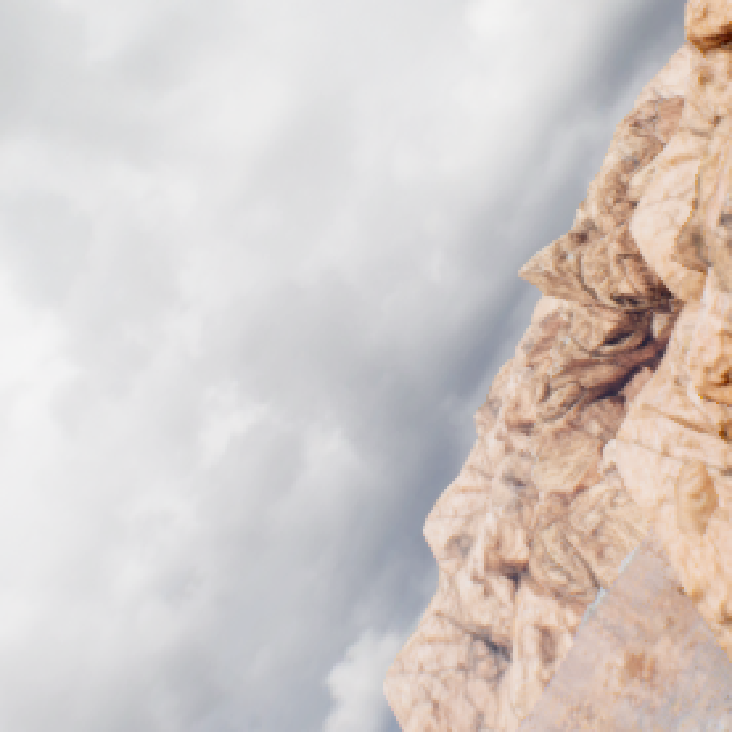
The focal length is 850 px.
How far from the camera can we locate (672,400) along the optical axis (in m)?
71.2

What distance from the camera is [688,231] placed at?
6482 centimetres

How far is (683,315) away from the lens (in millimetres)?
67841

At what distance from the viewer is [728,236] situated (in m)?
49.4

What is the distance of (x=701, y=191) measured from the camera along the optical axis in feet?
210

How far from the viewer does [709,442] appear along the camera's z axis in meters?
70.9

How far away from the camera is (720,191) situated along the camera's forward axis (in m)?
50.4

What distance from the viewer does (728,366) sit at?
176 ft

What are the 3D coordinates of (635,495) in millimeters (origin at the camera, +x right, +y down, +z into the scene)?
(24258, 10109, 79912)

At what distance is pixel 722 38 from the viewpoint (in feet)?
212
